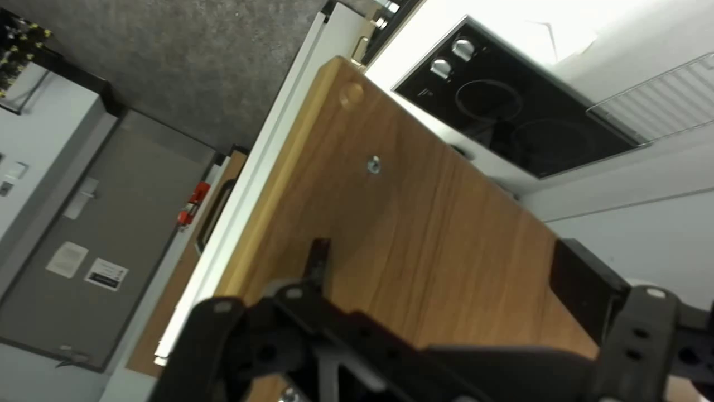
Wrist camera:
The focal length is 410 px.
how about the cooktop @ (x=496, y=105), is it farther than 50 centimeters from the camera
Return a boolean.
true
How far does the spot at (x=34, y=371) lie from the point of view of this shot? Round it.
320 centimeters
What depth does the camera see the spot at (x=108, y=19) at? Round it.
237 centimeters
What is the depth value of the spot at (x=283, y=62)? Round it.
219 centimeters
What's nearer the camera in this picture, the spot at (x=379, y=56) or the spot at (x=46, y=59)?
the spot at (x=379, y=56)
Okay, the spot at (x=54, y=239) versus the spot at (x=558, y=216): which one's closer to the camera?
the spot at (x=558, y=216)
